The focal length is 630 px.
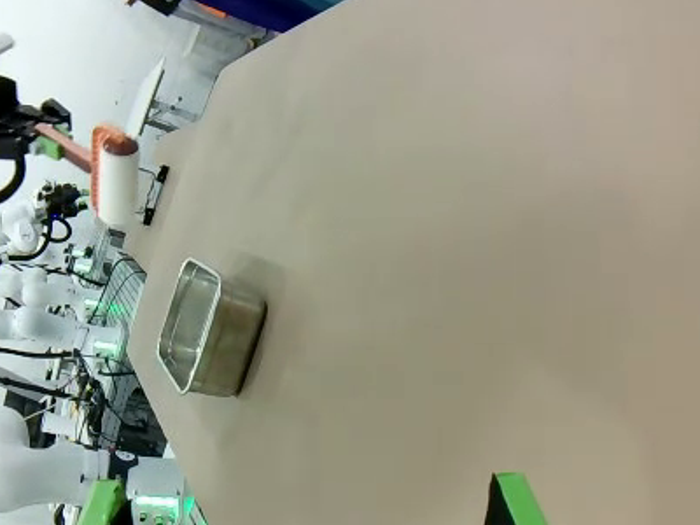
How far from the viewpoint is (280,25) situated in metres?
2.42

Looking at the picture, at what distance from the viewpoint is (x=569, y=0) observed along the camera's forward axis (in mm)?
372

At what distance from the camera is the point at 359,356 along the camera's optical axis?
456mm

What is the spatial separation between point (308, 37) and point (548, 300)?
594 mm

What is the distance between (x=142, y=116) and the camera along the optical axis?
166.25 inches

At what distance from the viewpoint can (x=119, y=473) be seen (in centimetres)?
101.5

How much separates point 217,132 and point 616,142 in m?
0.85

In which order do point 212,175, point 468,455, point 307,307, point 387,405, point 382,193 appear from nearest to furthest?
1. point 468,455
2. point 387,405
3. point 382,193
4. point 307,307
5. point 212,175

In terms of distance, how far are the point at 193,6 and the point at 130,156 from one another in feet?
16.07

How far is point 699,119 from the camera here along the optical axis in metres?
0.27

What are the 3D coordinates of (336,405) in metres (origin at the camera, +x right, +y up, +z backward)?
(-0.009, -0.105, -0.459)

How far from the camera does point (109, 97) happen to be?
4.88 metres

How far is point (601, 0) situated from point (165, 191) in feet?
7.93

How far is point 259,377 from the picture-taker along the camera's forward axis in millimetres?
594

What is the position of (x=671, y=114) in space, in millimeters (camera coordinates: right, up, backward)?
(158, 76, -281)

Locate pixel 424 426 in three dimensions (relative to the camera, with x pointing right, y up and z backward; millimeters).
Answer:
(45, -97, -368)

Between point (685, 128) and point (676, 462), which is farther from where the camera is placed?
point (685, 128)

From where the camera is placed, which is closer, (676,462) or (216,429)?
(676,462)

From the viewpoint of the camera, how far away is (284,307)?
0.60 metres

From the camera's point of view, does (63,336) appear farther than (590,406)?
Yes

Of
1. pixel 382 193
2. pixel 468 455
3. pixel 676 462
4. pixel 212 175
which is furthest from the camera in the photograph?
pixel 212 175

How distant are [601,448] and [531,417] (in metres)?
0.05

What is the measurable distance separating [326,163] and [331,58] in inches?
6.27
